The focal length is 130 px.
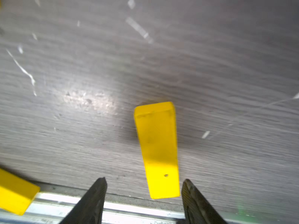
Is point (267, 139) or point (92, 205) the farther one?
point (267, 139)

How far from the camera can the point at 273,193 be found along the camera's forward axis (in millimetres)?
140

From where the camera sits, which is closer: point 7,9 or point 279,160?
point 7,9

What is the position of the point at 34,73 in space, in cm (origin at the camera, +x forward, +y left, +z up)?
(9.2, 8.5, 2.7)

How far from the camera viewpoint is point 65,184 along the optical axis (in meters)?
0.138

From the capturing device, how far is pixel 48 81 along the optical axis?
94 mm

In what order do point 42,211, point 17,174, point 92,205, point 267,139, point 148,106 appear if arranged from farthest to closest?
point 42,211, point 17,174, point 267,139, point 148,106, point 92,205

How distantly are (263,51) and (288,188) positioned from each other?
0.147 meters

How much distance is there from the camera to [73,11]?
0.078m

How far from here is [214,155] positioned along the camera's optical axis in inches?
4.76

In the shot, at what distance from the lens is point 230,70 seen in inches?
3.57

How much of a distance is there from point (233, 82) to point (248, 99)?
0.065ft

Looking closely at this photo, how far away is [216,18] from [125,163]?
13.0 centimetres

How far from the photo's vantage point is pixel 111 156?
122 millimetres

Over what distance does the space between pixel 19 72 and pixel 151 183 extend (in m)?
0.133

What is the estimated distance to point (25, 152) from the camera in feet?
0.398

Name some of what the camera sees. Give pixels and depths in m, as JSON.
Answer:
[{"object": "yellow bar", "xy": [157, 147], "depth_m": 0.098}, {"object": "desk", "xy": [227, 58], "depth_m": 0.088}]

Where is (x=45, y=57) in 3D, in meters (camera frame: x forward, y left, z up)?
(0.088, 0.073, 0.036)
